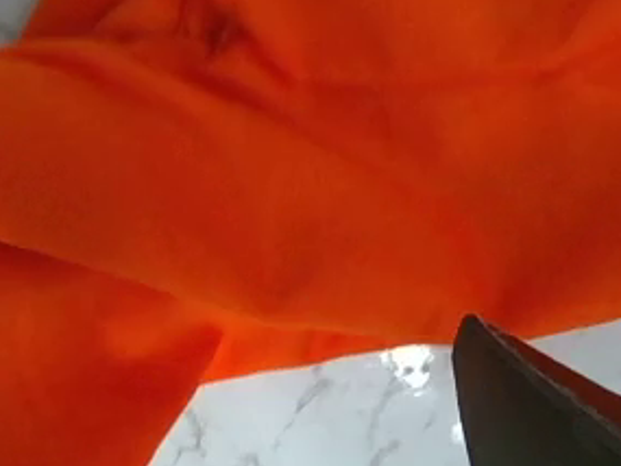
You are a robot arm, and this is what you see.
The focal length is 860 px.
How far away from the viewer does the point at (51,275) sit? [inches] A rough figure will do.
9
depth from camera for the point at (57,35)
[inches] A rough figure will do.
10
Depth reading at the point at (123,332)? [inches] A rough figure will do.
10
What distance is the point at (99,390) from the camera at? [inches] A rough figure will do.
10
